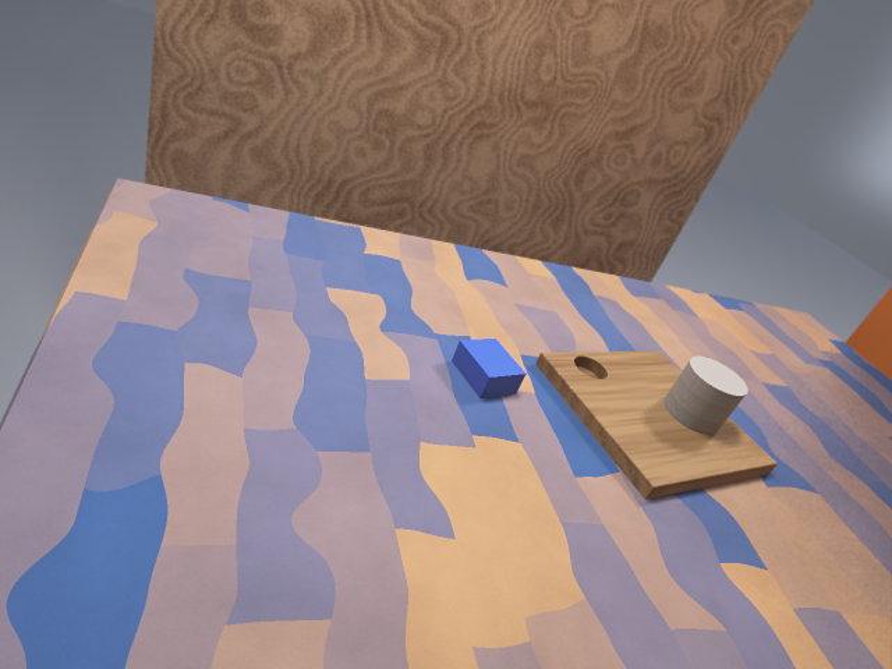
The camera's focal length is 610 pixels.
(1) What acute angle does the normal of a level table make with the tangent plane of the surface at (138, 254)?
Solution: ~90 deg
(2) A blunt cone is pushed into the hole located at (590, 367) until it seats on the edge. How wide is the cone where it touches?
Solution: ~26 mm
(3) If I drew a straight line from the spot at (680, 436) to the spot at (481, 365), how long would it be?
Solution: ~143 mm
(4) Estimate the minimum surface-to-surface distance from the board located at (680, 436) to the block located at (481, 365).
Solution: ~36 mm
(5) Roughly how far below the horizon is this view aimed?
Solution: ~31 deg
